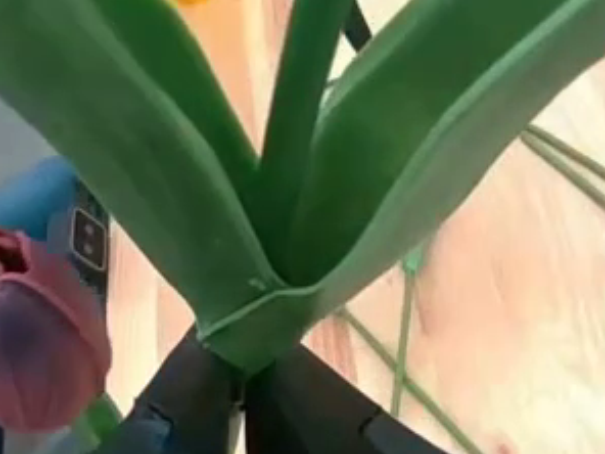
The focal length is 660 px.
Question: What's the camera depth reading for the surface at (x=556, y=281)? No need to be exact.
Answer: It's 0.43 m away.

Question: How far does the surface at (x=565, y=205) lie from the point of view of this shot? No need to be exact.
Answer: 0.45 m or so.

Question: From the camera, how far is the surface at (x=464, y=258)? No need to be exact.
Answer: Estimated at 0.45 m.

